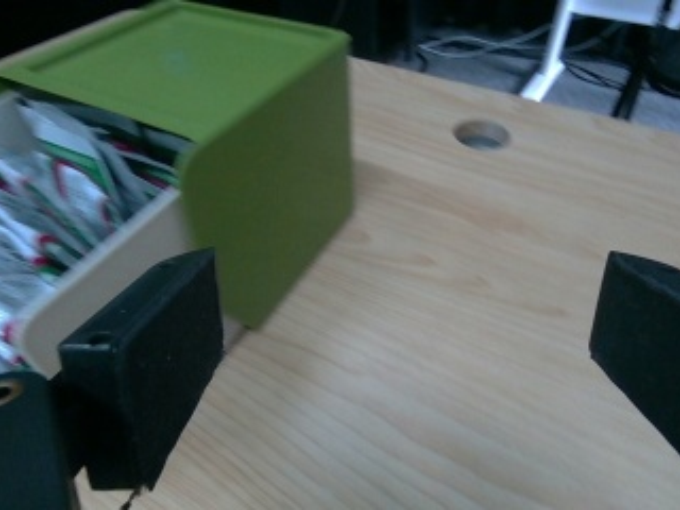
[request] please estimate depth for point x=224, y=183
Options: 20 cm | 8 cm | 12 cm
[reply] 20 cm
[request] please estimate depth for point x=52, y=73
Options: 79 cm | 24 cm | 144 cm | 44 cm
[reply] 24 cm
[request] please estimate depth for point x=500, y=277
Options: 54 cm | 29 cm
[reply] 29 cm
